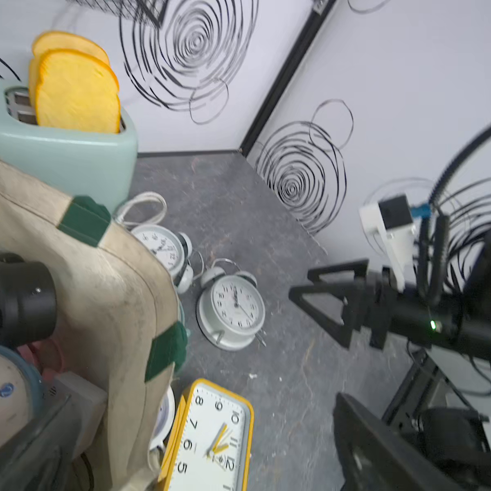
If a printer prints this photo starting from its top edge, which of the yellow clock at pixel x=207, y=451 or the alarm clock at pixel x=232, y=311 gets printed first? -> the alarm clock
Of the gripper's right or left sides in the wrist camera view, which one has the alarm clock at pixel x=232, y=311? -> right
